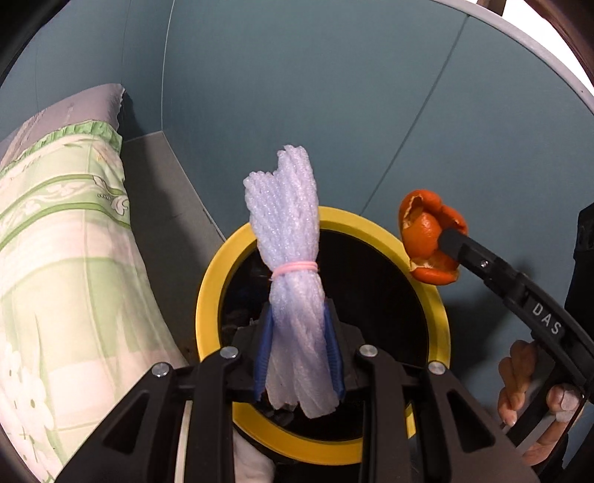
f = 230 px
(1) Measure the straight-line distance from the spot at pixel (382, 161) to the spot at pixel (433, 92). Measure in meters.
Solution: 0.122
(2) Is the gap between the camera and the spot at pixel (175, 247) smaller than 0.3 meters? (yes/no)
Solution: no
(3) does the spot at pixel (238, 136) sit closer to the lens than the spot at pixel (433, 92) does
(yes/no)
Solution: no
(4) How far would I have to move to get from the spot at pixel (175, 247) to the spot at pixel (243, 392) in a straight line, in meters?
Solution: 0.865
